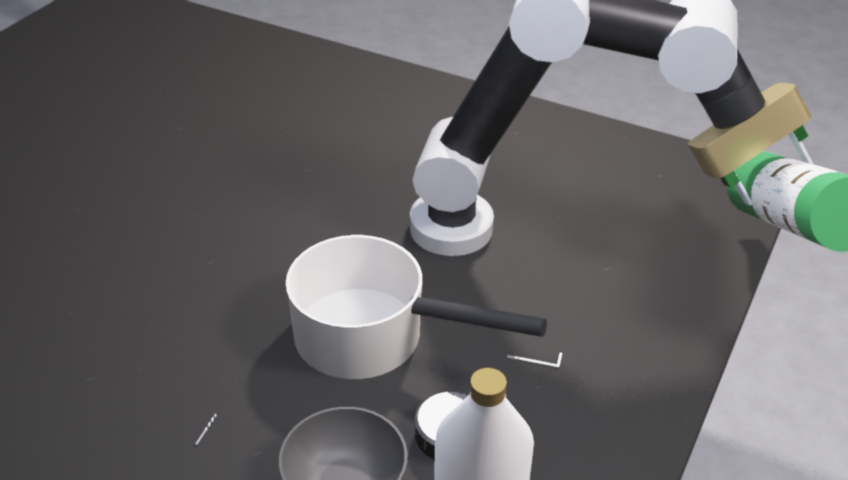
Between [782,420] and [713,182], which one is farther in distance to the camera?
[782,420]

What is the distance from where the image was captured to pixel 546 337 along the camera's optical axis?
4.380 ft

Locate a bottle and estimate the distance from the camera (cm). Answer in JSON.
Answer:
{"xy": [796, 198], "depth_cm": 120.2}

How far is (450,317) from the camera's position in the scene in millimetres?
1228

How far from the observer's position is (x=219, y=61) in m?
1.867

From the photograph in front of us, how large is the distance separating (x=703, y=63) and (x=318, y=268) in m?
0.553

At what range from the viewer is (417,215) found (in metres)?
1.472

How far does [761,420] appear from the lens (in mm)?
2022

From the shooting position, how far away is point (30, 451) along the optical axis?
118.7 centimetres

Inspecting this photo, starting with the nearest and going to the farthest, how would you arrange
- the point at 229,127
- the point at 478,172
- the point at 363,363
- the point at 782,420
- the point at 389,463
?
the point at 389,463, the point at 363,363, the point at 478,172, the point at 229,127, the point at 782,420

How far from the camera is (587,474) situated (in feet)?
3.833

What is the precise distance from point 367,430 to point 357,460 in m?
0.036

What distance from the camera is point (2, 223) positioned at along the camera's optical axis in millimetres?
1505

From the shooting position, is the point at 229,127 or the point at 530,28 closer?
the point at 530,28

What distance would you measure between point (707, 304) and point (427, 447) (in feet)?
1.521

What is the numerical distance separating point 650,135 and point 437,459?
0.942m

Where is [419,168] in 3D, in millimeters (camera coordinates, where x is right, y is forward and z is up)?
(-6, 1378, 97)

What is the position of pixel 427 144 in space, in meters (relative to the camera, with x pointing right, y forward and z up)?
(0.005, 1.415, 0.133)
